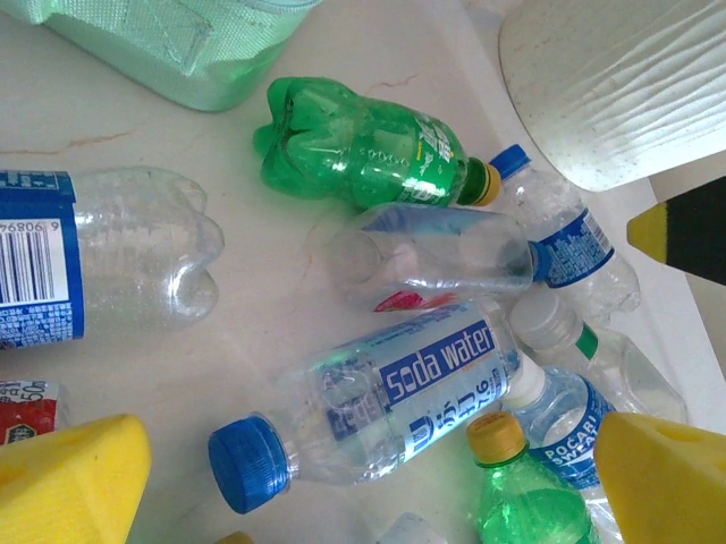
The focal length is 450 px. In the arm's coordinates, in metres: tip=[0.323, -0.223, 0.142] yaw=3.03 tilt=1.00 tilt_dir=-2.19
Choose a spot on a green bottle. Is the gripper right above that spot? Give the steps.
Green bottle: at (334, 142)
Spot straight below the gripper: (226, 442)
Error right in the image: about 0.032 m
Error up in the image: about 0.134 m
Image right, in the arm's axes = (cos(yaw), sin(yaw)) = (cos(3.03), sin(3.03)) = (-0.994, 0.111)
Image up, in the arm's axes = (-sin(yaw), cos(yaw)) = (-0.111, -0.994)
Move = error right * image right + error up * image up = 0.032 * (-0.994, 0.111) + 0.134 * (-0.111, -0.994) = (-0.047, -0.130) m
New position = tip + move = (0.323, -0.223) + (-0.047, -0.130) = (0.276, -0.353) m
Length of the move = sqrt((-0.047)^2 + (-0.130)^2) = 0.138 m
Lined up (within 0.02 m)? 0.138 >= 0.02, so no
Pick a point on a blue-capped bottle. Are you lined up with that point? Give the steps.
Blue-capped bottle: at (371, 401)
Spot straight below the gripper: (226, 442)
Error right in the image: about 0.052 m
Error up in the image: about 0.015 m
Image right, in the arm's axes = (cos(yaw), sin(yaw)) = (cos(3.03), sin(3.03)) = (-0.994, 0.111)
Image up, in the arm's axes = (-sin(yaw), cos(yaw)) = (-0.111, -0.994)
Move = error right * image right + error up * image up = 0.052 * (-0.994, 0.111) + 0.015 * (-0.111, -0.994) = (-0.053, -0.009) m
New position = tip + move = (0.323, -0.223) + (-0.053, -0.009) = (0.270, -0.232) m
Length of the move = sqrt((-0.053)^2 + (-0.009)^2) = 0.054 m
Lined up (within 0.02 m)? 0.054 >= 0.02, so no
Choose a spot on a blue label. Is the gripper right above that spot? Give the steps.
Blue label: at (41, 289)
Spot straight below the gripper: (226, 442)
Error right in the image: about -0.064 m
Error up in the image: about 0.041 m
Image right, in the arm's axes = (cos(yaw), sin(yaw)) = (cos(3.03), sin(3.03)) = (-0.994, 0.111)
Image up, in the arm's axes = (-sin(yaw), cos(yaw)) = (-0.111, -0.994)
Move = error right * image right + error up * image up = -0.064 * (-0.994, 0.111) + 0.041 * (-0.111, -0.994) = (0.059, -0.048) m
New position = tip + move = (0.323, -0.223) + (0.059, -0.048) = (0.382, -0.271) m
Length of the move = sqrt(0.059^2 + (-0.048)^2) = 0.076 m
Lined up (within 0.02 m)? 0.076 >= 0.02, so no
